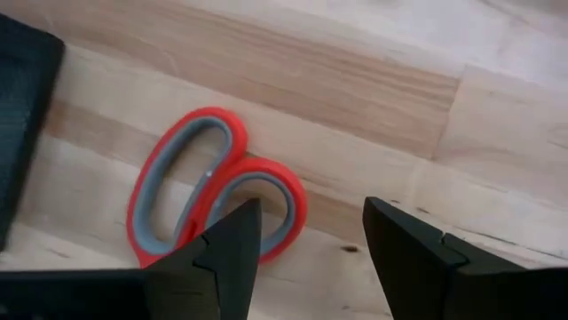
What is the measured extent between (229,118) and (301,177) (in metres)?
0.04

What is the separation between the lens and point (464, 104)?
0.418ft

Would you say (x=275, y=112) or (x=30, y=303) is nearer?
(x=30, y=303)

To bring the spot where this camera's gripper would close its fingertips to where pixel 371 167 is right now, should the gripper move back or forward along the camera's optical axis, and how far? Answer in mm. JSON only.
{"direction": "forward", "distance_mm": 21}

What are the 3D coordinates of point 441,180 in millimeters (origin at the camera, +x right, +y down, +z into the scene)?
(68, 9, 128)

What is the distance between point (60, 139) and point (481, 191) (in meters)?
0.20

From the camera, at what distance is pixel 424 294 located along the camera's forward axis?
6.7cm

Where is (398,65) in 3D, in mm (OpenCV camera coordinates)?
(49, -43, 129)

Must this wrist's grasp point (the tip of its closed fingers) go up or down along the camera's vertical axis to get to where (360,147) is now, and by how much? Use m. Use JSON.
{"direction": "up", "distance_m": 0.025}

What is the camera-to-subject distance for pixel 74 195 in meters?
0.14

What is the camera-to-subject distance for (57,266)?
0.14 m

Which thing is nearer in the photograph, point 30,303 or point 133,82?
point 30,303

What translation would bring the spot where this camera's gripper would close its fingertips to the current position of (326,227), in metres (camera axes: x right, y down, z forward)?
(0.006, 0.011, 0.022)

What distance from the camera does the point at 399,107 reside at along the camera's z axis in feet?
0.42

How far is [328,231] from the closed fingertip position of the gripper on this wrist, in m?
0.03

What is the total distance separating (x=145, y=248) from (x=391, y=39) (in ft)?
0.47

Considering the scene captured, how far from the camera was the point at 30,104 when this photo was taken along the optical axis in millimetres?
128

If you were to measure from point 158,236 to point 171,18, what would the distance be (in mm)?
101

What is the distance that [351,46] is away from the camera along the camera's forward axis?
13.0 centimetres

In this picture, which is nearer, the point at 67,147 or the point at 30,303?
the point at 30,303

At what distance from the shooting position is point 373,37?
130mm

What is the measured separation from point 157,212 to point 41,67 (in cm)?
8.2

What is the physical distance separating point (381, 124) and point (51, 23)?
0.16m

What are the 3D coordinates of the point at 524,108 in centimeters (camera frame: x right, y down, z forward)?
(10.2, -2.3, 12.4)

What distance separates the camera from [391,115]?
0.13 meters
